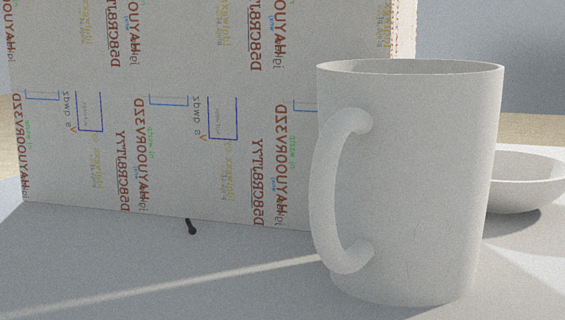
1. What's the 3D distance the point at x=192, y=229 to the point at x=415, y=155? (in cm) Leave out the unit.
16.3
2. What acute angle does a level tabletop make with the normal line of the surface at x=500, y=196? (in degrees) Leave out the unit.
28
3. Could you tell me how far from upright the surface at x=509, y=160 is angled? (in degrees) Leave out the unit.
21
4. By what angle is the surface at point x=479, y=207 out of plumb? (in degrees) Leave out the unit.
5
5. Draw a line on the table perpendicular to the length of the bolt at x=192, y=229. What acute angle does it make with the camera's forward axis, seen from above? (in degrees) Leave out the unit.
74
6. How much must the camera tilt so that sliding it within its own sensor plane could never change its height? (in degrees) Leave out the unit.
77
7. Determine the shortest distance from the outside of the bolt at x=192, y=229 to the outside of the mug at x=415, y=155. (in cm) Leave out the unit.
9.0
